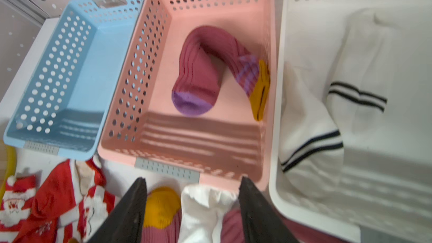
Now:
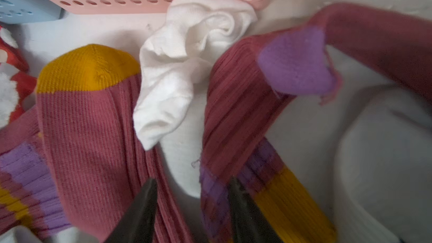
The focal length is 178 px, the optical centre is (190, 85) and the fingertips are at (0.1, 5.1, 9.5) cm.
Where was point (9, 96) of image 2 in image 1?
[103, 215]
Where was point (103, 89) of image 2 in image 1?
[163, 228]
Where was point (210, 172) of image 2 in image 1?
out of view
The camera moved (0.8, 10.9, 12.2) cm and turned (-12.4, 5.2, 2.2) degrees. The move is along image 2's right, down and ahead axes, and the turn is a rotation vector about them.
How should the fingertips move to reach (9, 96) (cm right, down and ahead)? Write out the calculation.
Same point in image 1: (103, 215)
Lens distortion: small
With the camera's turn undone = (103, 215) rotated by (12.4, -5.2, -2.2) degrees = (98, 171)
Shift in x = 98 - 9 = 89 px
Pixels from centre = 98 - 190 = -92 px
Depth = (focal length · move right - pixels from centre · move ahead) / shift = (178 · 0.8 - (-92) · 12.2) / 89 = (142.4 - (-1122.4)) / 89 = 1264.8 / 89 = 14.2 cm
Right of the camera ≈ -14.6 cm
Down from the camera ≈ 0.9 cm
From the fingertips = (right, down, depth) - fingertips = (-14.6, 0.9, 14.2) - (0.1, 5.1, 9.5) = (-14.7, -4.2, 4.7) cm
If I closed now, would that point be between the fingertips? no
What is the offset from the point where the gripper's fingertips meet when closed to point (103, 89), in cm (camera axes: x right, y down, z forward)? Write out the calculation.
Same point in image 1: (163, 228)
Lens distortion: small, but non-square pixels can throw off triangulation
Depth ≈ 11.6 cm
Right of the camera = (x - centre x) · depth / focal length = (103 - 190) · 11.6 / 178 = -5.7 cm
Down from the camera = (y - centre y) · depth / focal length = (89 - 85) · 11.6 / 178 = 0.3 cm
From the fingertips = (right, down, depth) - fingertips = (-5.7, 0.3, 11.6) - (0.1, 5.1, 9.5) = (-5.8, -4.8, 2.1) cm
If I closed now, would that point be between the fingertips? no
